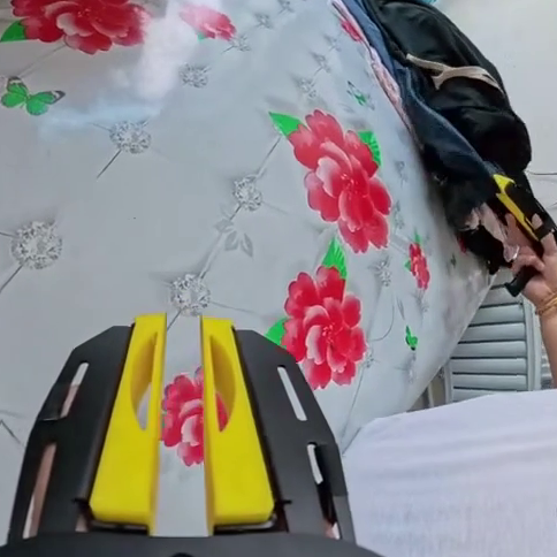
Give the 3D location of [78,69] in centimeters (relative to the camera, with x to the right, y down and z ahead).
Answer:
(-16.6, -20.1, 22.6)

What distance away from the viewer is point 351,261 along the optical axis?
1.361 feet

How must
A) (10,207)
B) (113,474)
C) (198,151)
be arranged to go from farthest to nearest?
(198,151) > (10,207) > (113,474)

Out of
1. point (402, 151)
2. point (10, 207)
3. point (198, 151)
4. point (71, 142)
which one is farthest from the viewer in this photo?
point (402, 151)

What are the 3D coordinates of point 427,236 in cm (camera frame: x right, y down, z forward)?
(29.1, -8.4, 61.2)

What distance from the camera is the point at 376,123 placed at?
1.896 ft

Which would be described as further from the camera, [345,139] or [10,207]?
[345,139]

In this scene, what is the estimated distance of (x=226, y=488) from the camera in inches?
2.38

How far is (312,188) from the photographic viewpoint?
0.392m

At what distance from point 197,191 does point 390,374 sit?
0.348 meters

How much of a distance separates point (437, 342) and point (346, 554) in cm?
59.9

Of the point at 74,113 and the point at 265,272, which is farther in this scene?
the point at 265,272

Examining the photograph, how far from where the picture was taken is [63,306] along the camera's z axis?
188 millimetres

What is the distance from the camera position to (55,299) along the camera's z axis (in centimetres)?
18.5

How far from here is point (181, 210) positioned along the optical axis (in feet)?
0.875

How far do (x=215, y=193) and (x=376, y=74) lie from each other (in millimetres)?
615

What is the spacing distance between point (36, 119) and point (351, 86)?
0.538m

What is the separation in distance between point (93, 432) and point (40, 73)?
30.5cm

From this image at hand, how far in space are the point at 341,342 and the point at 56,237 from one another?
1.018 feet

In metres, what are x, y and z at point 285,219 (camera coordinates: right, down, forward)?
(0.009, -0.063, 0.349)

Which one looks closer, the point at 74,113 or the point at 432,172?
the point at 74,113

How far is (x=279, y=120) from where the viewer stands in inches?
15.11

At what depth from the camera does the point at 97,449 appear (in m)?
0.059
